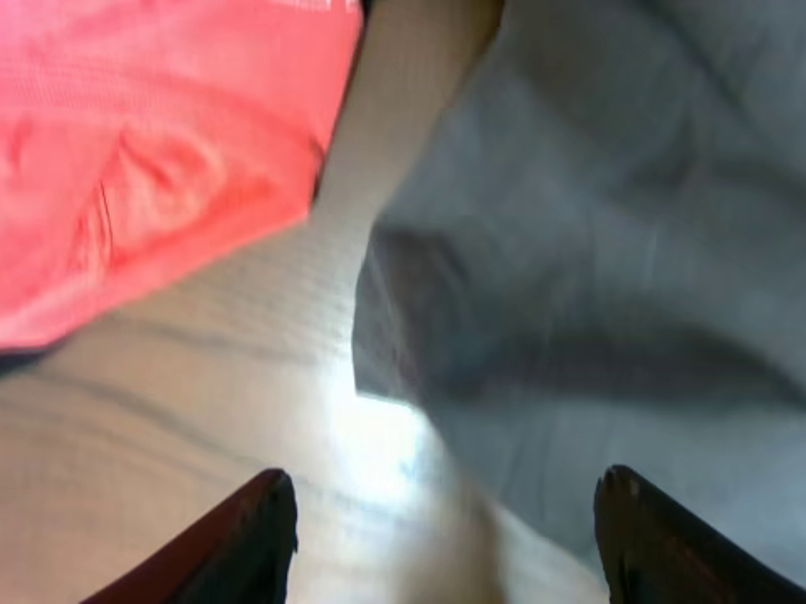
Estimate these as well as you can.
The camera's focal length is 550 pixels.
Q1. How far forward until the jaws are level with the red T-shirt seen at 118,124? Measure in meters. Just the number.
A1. 0.124

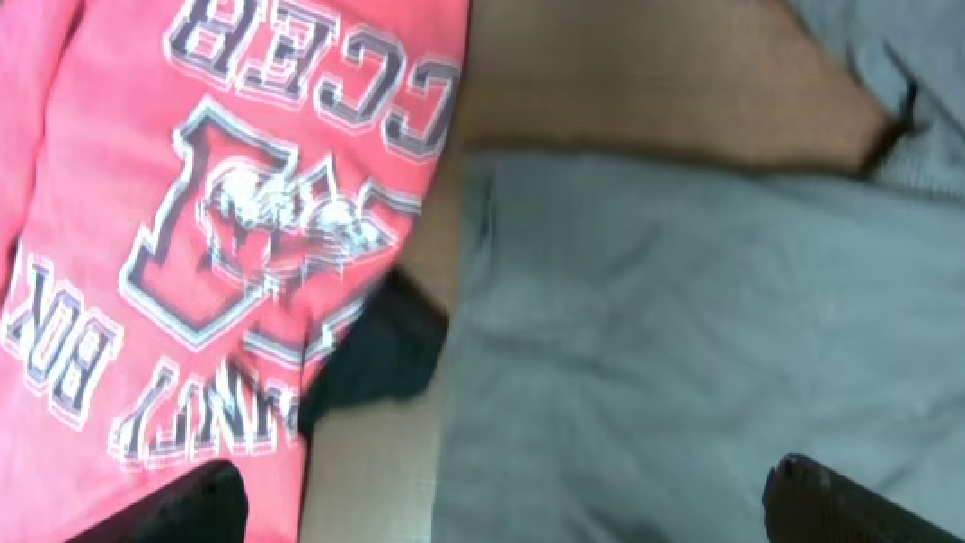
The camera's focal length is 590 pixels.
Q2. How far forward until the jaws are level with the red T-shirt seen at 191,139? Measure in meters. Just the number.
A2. 0.199

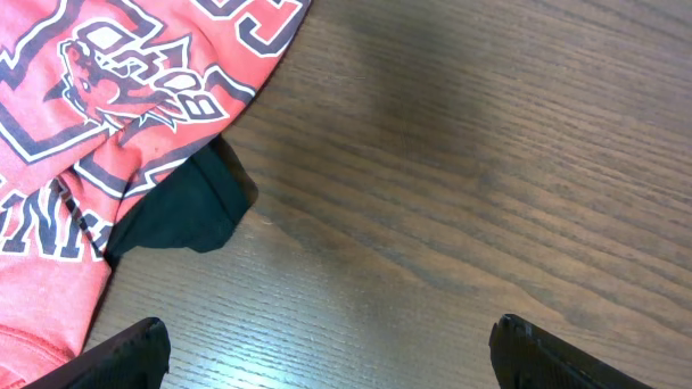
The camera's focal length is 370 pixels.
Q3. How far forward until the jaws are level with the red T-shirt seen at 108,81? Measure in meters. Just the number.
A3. 0.136

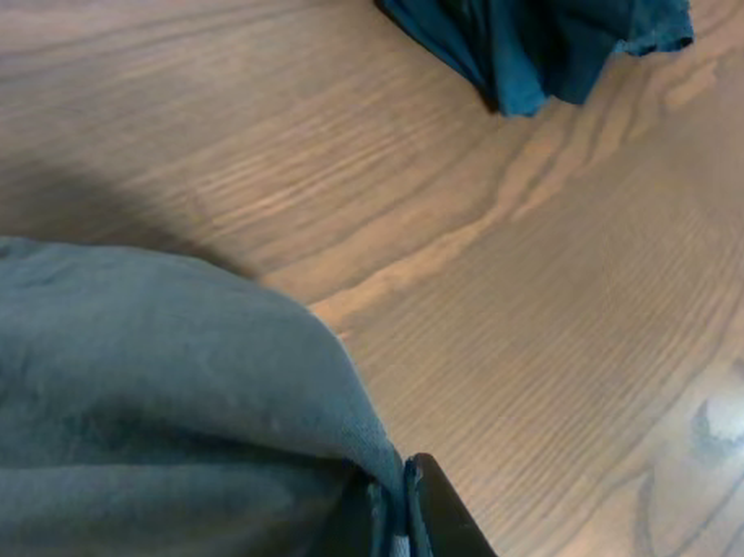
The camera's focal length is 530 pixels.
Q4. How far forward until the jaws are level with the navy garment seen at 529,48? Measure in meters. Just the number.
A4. 0.315

